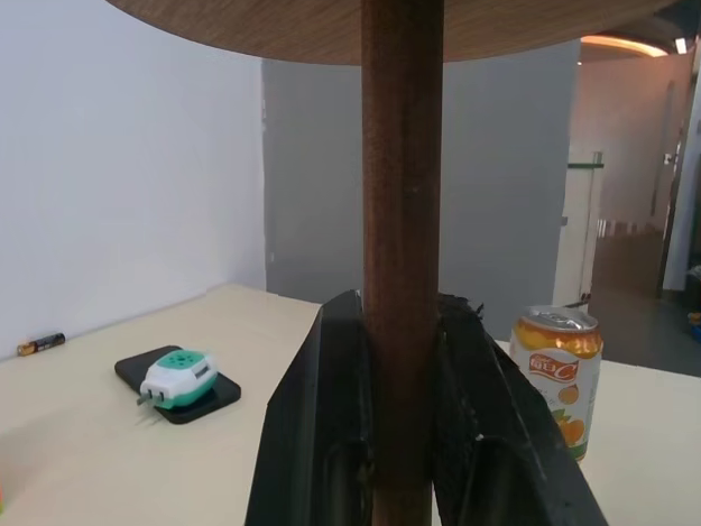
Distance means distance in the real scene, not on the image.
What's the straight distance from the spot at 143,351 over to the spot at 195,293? 220 mm
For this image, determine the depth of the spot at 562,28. 107 mm
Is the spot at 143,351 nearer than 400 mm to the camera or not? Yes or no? No
